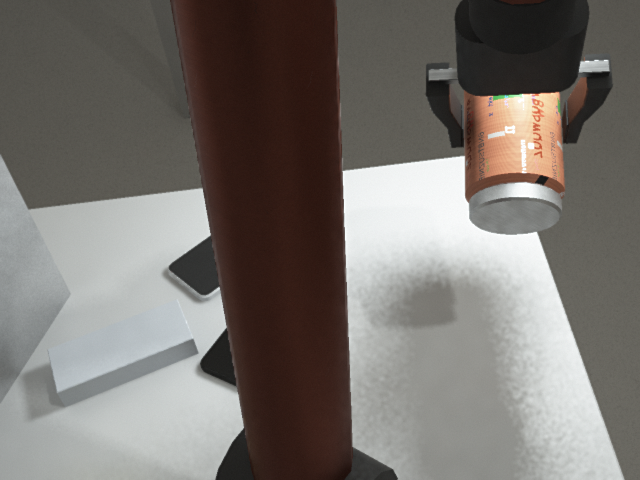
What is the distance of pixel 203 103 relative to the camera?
0.320 metres

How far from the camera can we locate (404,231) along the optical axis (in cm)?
85.0

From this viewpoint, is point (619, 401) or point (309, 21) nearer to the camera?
point (309, 21)

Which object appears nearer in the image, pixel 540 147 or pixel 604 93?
pixel 604 93

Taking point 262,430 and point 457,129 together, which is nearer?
point 262,430

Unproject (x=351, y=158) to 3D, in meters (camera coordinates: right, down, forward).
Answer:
(0.085, -0.221, 2.157)

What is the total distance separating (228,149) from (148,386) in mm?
469

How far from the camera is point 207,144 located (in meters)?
0.334

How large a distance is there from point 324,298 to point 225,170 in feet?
0.289

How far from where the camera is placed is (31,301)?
0.778 metres

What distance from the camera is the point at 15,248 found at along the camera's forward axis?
0.745 meters

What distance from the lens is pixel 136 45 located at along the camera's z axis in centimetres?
272.6

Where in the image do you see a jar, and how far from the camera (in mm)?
[513,162], 586 mm

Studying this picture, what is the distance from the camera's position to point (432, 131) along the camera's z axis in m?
2.200

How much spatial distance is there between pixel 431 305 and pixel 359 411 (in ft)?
0.448

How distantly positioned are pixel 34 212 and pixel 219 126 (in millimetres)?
692

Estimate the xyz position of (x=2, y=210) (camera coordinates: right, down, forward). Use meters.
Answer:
(-0.288, -0.027, 0.721)

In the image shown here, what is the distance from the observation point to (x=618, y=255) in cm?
180.1
